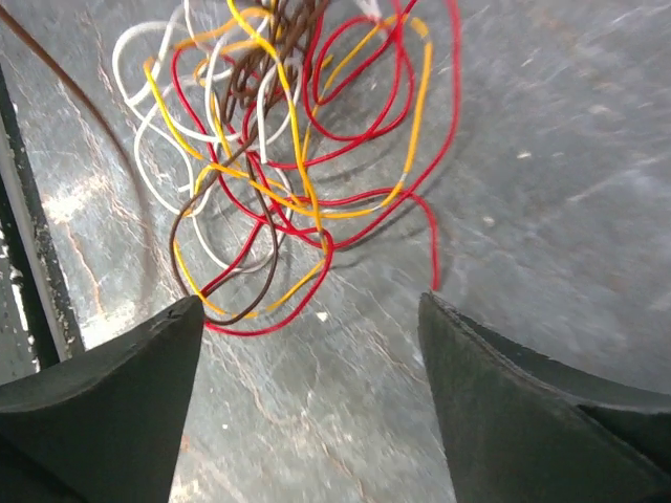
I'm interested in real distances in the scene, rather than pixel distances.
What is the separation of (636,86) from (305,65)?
0.118 metres

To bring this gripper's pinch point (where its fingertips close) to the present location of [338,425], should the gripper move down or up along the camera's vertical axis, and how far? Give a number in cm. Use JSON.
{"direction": "down", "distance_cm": 5.2}

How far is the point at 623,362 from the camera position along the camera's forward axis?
153 mm

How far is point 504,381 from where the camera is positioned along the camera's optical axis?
3.35 inches

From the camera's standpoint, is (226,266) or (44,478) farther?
(226,266)

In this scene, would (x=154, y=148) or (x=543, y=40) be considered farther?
(x=154, y=148)

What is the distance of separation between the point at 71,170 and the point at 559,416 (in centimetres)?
24.6

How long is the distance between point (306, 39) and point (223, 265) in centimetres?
10.1

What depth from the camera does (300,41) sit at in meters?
0.185

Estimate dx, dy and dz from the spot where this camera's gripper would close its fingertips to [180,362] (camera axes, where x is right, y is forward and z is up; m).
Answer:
(-0.034, -0.026, -0.013)

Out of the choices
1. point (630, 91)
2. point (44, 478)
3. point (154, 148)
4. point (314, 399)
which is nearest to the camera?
point (44, 478)

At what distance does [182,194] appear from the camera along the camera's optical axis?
0.684 feet

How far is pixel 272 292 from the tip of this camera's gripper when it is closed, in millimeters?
46

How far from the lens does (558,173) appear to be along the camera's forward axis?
0.161 meters

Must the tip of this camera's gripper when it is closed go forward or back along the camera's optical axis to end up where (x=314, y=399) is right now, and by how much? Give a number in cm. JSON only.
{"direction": "forward", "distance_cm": 3.4}

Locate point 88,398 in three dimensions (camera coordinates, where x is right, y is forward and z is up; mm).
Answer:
(-41, 73, -25)

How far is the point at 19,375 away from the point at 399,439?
0.665ft

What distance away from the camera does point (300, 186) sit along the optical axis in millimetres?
190

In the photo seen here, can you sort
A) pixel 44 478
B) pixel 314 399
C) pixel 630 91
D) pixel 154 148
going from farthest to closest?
pixel 154 148 > pixel 314 399 > pixel 630 91 > pixel 44 478

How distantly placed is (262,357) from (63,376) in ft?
0.379

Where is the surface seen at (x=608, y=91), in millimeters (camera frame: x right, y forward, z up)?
(93, 158, 55)

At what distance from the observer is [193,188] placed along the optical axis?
0.204m

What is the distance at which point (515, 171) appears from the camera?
166mm

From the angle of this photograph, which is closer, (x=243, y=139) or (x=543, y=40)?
(x=543, y=40)

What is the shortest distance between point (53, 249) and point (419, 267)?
0.191m

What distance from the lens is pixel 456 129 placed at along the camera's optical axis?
0.566 ft

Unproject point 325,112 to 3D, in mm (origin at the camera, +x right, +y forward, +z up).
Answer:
(-4, 189, 58)
